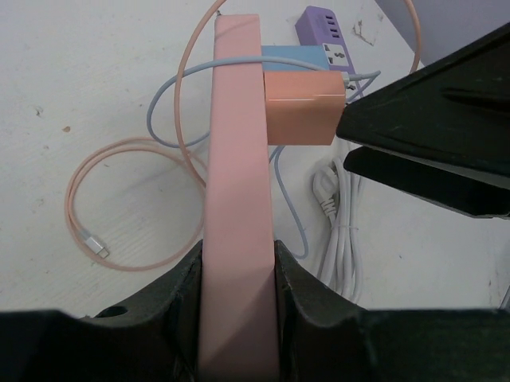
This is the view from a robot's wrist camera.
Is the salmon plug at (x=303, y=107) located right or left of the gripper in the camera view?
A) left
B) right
B
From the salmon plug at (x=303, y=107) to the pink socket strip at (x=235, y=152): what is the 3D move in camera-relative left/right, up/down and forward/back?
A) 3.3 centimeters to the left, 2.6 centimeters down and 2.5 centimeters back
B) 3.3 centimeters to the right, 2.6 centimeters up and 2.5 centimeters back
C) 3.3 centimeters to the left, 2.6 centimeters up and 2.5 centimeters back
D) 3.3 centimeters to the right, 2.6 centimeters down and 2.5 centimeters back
A
